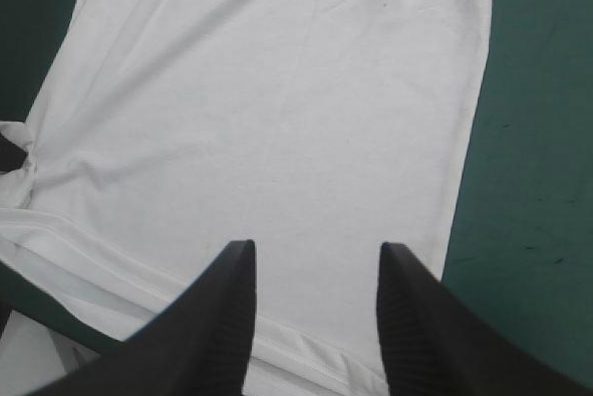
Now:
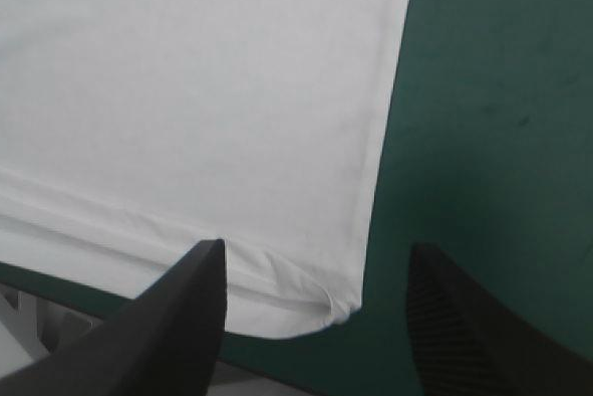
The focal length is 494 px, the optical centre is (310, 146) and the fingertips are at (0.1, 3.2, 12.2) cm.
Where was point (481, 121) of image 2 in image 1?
[524, 256]
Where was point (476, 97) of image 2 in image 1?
[520, 236]
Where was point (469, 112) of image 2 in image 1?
[514, 247]
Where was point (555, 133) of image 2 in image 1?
[584, 273]
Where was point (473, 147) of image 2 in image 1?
[517, 277]
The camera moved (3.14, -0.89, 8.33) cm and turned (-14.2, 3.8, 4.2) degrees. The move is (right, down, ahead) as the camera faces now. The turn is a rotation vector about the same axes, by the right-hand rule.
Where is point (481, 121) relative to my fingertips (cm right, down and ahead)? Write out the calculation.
In image 1: (524, 256)
Lens distortion: small
With the camera's turn undone = (524, 256) rotated by (14.2, -3.8, -4.2) degrees = (485, 117)
Shift in x = 485 − 481 = 4 px, too small to triangulate
Depth by eye ≈ 26.6 cm
Right of the camera = (x − centre x) × depth / focal length = (481 − 310) × 26.6 / 494 = 9.2 cm
Down from the camera = (y − centre y) × depth / focal length = (121 − 146) × 26.6 / 494 = -1.3 cm
Offset = (right, down, depth) − fingertips = (9.2, -1.3, 26.6) − (0.1, 3.2, 12.2) = (9.1, -4.5, 14.4) cm
Between the fingers? no
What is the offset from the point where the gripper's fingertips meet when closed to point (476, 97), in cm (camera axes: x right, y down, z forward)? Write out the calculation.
In image 1: (520, 236)
Lens distortion: small
With the camera's turn undone = (520, 236) rotated by (14.2, -3.8, -4.2) degrees = (482, 98)
Shift in x = 482 − 476 = 6 px, too small to triangulate
Depth by eye ≈ 26.8 cm
Right of the camera = (x − centre x) × depth / focal length = (476 − 310) × 26.8 / 494 = 9.0 cm
Down from the camera = (y − centre y) × depth / focal length = (97 − 146) × 26.8 / 494 = -2.7 cm
Offset = (right, down, depth) − fingertips = (9.0, -2.7, 26.8) − (0.1, 3.2, 12.2) = (8.9, -5.9, 14.6) cm
Between the fingers? no
